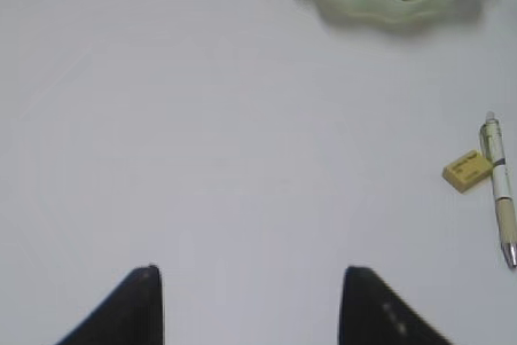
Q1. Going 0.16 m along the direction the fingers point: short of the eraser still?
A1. Yep

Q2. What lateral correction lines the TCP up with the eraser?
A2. Right: 0.169 m

